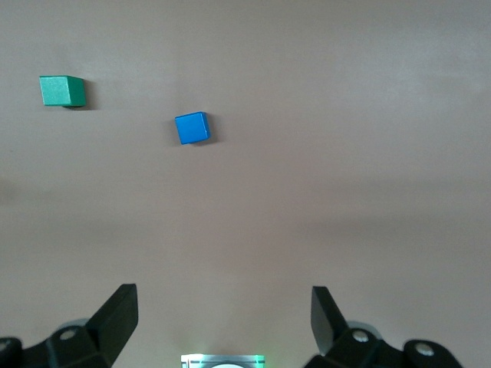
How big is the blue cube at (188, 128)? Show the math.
True size ≈ 5.7 cm
Edge pixels: (177, 131), (209, 124)
Size in the image = √((209 − 177)² + (131 − 124)²) = 33 px
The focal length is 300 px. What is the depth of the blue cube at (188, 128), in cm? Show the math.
Distance from the camera = focal length × true size / size in the image = 300 × 5.7 / 33 = 51.8 cm
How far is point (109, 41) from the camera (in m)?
0.532
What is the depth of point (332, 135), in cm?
57.3
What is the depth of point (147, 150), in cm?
57.7
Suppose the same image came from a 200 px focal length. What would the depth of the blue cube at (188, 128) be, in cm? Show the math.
Distance from the camera = focal length × true size / size in the image = 200 × 5.7 / 33 = 34.5 cm
